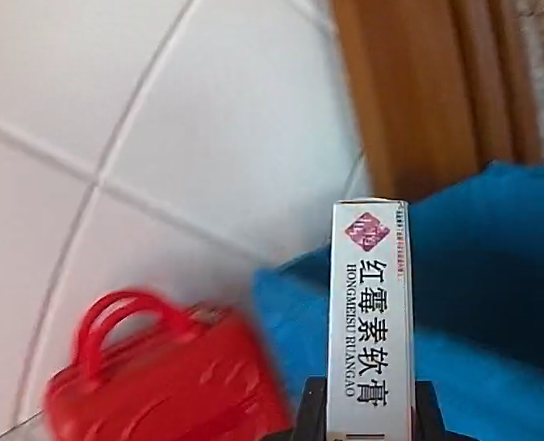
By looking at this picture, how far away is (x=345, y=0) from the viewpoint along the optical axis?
0.738 m

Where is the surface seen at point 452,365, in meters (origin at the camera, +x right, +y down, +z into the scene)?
(0.107, 0.087, 0.275)

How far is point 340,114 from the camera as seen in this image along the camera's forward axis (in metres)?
0.878

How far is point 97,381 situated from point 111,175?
0.279m

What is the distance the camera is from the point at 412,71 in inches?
31.97

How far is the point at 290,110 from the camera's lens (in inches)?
32.15

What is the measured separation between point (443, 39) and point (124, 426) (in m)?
0.778

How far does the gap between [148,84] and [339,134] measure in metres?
0.364

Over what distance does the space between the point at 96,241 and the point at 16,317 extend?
0.152 metres

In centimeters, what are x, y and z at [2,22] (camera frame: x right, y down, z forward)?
(-36.6, -26.4, 54.9)

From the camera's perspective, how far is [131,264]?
0.684 metres

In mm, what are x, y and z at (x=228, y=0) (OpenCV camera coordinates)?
(-81, -348, 734)

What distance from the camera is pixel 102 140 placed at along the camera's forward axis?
0.649 meters

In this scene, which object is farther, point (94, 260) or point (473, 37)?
point (473, 37)

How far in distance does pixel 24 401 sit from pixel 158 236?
1.001 feet

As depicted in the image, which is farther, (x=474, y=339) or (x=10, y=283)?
(x=474, y=339)

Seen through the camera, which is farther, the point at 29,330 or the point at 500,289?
the point at 500,289

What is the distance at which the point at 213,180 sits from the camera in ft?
2.462

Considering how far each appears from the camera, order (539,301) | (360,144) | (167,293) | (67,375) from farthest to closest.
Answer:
(360,144), (167,293), (539,301), (67,375)

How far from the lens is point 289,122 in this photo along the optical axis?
818 millimetres

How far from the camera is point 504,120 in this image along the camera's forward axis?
3.016 feet

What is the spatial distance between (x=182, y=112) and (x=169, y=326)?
0.310 metres

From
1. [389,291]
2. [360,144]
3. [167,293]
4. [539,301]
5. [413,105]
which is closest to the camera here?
[389,291]
